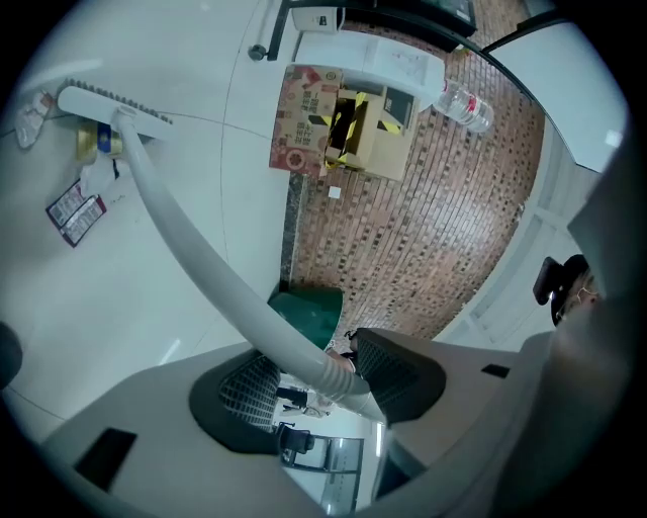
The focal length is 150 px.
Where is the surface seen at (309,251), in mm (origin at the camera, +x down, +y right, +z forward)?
(-26, -82, 1503)

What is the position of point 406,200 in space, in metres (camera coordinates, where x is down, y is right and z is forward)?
(-0.440, 0.734, 1.123)

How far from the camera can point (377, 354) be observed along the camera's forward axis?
0.07 m

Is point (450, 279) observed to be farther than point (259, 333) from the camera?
Yes

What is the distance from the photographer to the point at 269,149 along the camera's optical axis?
720 mm

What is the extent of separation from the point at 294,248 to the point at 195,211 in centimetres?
110.8

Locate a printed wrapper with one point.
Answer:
(73, 212)

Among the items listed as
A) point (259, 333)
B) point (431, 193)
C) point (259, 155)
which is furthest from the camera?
point (431, 193)

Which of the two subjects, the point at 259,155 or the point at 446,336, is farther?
the point at 446,336

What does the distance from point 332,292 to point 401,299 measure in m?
0.92

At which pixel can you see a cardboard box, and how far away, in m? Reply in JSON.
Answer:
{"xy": [344, 121], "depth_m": 0.624}

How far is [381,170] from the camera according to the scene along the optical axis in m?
0.77

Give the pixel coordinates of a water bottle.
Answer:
(466, 105)

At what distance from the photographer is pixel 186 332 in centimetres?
43.4

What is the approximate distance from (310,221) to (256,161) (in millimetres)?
754

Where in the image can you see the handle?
[193,258]

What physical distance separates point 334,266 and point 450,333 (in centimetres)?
231.4

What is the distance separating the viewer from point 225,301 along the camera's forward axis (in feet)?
0.20

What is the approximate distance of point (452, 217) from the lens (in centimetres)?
109.5

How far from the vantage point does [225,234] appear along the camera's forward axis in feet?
1.95

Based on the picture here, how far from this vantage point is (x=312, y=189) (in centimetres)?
120.8
